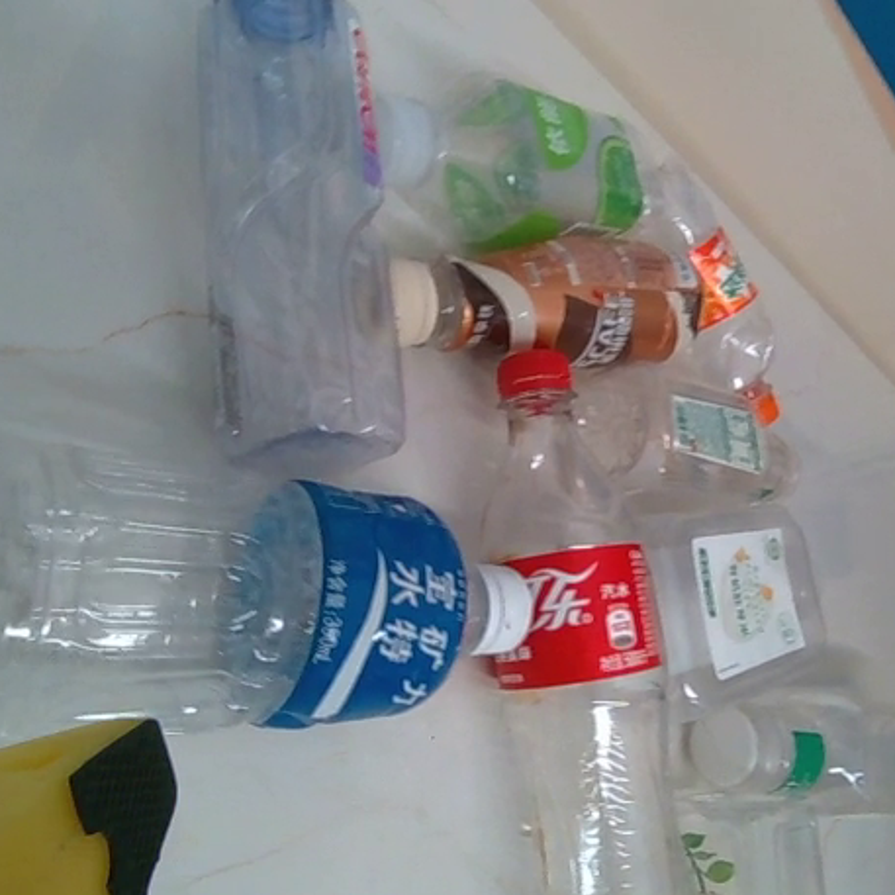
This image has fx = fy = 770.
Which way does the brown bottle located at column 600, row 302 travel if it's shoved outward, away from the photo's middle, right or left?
Right.
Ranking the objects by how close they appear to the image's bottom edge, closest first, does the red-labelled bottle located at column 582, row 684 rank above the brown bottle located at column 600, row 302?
Yes.
